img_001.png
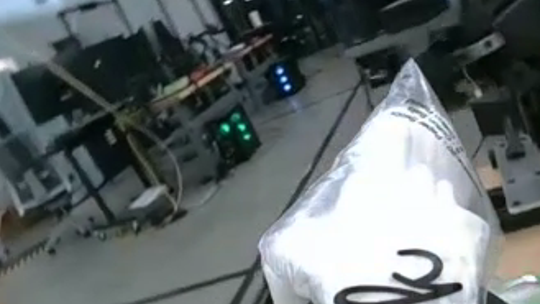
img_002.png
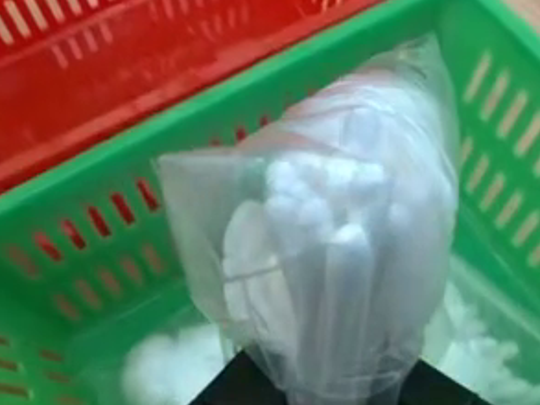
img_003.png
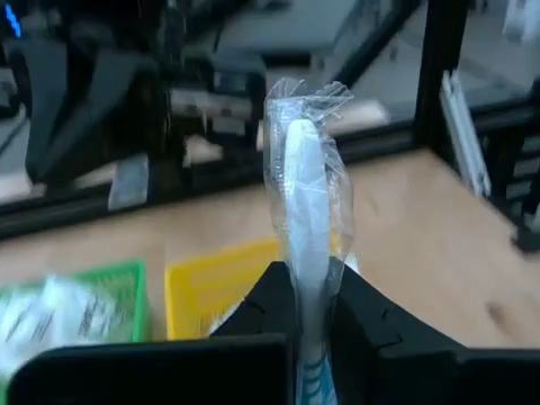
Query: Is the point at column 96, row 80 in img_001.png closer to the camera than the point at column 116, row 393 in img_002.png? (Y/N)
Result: N
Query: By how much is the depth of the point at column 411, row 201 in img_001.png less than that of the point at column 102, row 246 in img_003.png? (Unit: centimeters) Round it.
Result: 33 cm
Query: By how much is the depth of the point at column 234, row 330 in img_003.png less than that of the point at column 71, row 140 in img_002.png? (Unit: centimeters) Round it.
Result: 8 cm
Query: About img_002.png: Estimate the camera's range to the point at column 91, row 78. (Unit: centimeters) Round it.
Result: About 22 cm
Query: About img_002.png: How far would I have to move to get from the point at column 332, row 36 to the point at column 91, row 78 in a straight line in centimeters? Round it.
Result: About 11 cm
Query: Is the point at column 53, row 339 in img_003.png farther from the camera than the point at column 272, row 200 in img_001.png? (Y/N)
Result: N
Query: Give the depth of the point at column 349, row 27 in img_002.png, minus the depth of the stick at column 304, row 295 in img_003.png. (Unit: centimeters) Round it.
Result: 7 cm
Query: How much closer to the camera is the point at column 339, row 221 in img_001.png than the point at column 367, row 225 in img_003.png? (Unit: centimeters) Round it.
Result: 31 cm
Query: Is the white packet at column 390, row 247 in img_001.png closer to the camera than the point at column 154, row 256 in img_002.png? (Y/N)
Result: Y
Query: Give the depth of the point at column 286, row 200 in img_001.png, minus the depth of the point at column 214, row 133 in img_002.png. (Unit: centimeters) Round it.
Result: 340 cm
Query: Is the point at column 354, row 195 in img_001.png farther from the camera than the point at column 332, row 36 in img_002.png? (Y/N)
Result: N
